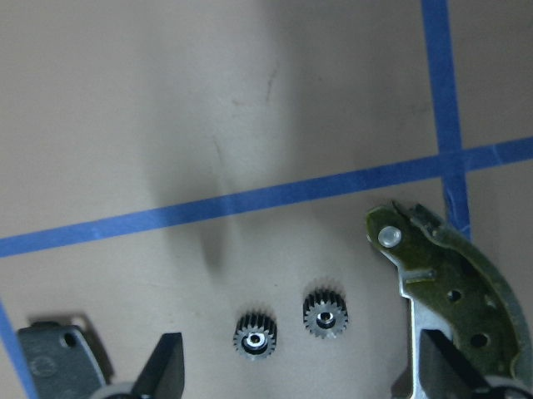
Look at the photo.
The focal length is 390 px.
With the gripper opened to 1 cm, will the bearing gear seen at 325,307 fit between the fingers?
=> no
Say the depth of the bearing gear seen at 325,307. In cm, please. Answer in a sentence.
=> From the viewpoint of this photo, the bearing gear seen at 325,307 is 18.7 cm away.
